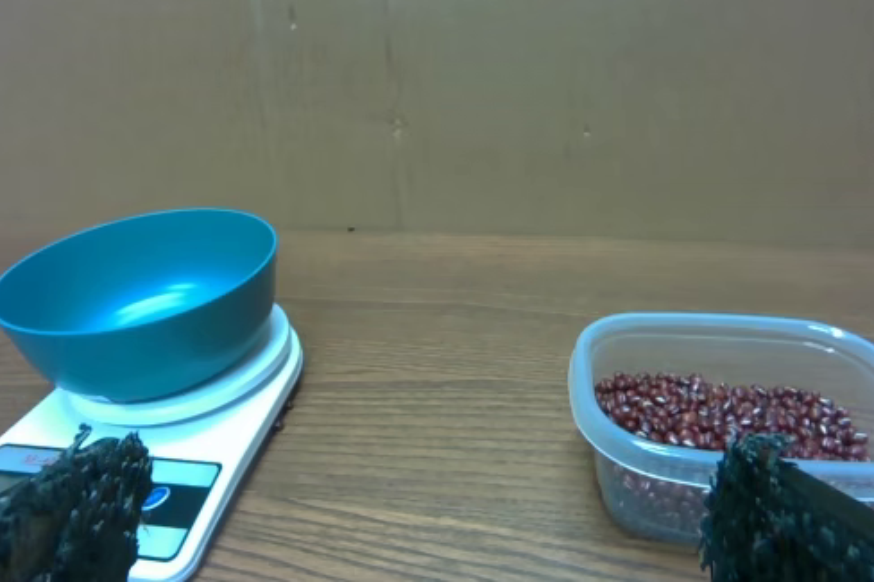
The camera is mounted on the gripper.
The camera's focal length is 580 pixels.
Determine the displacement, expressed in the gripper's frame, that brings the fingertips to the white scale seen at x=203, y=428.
left: 13.8cm / down: 16.3cm / forward: 19.6cm

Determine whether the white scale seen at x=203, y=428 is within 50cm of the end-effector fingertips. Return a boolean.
true

